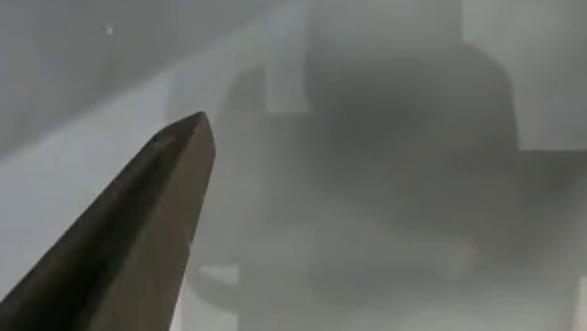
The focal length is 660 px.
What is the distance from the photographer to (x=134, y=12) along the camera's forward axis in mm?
176

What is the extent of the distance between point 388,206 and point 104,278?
80 millimetres

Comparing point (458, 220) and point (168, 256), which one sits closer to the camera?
point (168, 256)

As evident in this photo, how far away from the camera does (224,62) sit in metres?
0.170

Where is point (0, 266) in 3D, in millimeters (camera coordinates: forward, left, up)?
(173, 68, -24)

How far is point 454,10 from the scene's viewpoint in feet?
0.529

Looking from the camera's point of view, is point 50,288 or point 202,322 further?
point 202,322

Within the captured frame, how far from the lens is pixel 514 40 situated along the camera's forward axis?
6.20 inches

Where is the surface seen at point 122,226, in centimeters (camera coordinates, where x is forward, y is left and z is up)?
(10.4, 2.4, -0.9)

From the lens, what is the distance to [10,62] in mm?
180

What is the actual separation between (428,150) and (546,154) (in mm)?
29

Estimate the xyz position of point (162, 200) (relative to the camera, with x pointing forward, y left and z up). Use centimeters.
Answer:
(11.1, 2.0, -0.6)

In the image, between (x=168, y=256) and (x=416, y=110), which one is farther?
(x=416, y=110)

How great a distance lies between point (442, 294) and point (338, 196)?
34 mm

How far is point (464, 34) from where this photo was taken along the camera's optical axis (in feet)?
0.525

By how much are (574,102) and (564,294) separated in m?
0.047

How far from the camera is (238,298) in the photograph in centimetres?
16.2

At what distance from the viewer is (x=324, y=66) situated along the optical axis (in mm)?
166

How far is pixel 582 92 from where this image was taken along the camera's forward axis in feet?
0.501

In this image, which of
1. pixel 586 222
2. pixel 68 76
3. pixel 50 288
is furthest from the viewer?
pixel 68 76

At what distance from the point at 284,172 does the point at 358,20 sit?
0.042 m

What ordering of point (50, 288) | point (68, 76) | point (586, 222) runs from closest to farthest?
point (50, 288) < point (586, 222) < point (68, 76)

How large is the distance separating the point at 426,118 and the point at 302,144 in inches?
1.23
